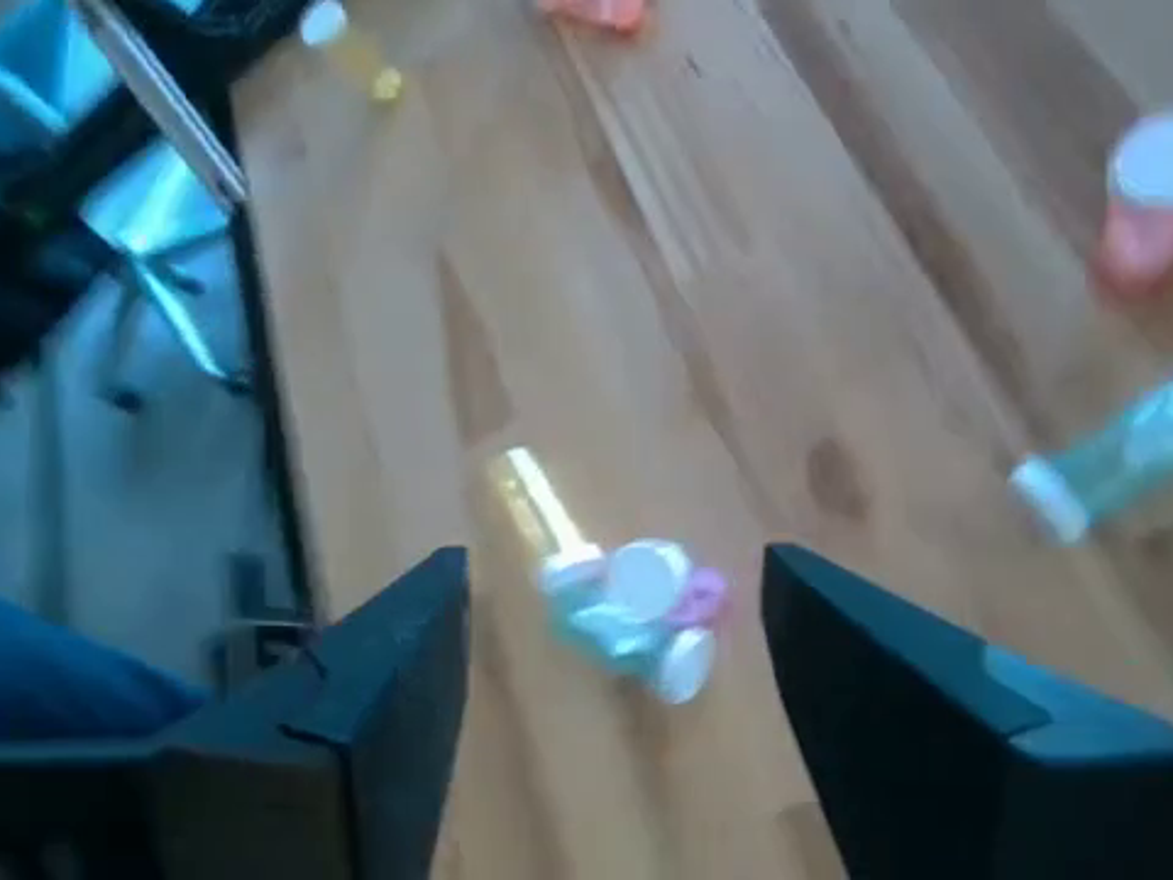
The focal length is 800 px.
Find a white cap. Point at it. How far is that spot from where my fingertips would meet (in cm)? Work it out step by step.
Where the fingertips would meet: at (632, 579), depth: about 10.9 cm
White cap: at (1169, 167), depth: about 21.6 cm
Ahead = object depth - fingertip depth = 21.6 - 10.9 = 10.7 cm
Right of the fingertips: about 15.8 cm
Down from the fingertips: about -9.4 cm
Total distance = sqrt(ahead^2 + right^2 + down^2) = sqrt(10.7^2 + 15.8^2 + (-9.4)^2) = 21.3 cm
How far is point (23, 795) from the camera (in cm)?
3.5
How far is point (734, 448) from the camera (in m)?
0.321
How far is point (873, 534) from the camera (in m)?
0.288
